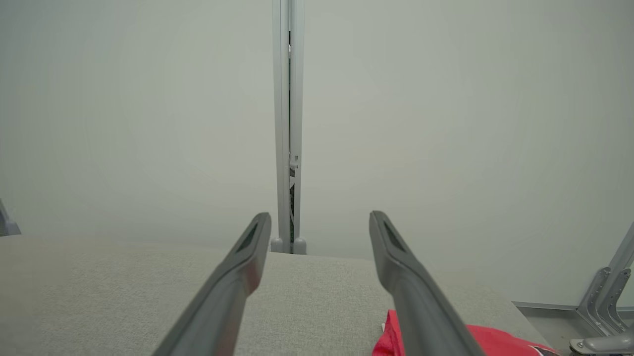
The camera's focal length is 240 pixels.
Taking 300mm as the threshold, is the surface at 408,213 beyond it from the camera? (Y/N)
Y

Which sits in front relative to the camera, the surface at 366,61 or the surface at 84,135?
the surface at 366,61

How far does the camera sit from the surface at 505,200?
668mm

Could you figure out which of the surface at 442,77 and the surface at 510,284 is farther away?
the surface at 510,284

What's the range from the camera to the surface at 158,114?
659mm

From the surface at 505,200, how far is the surface at 408,213?
267mm

How much distance lies between the surface at 158,114 and the surface at 510,284, point to point?
1170mm

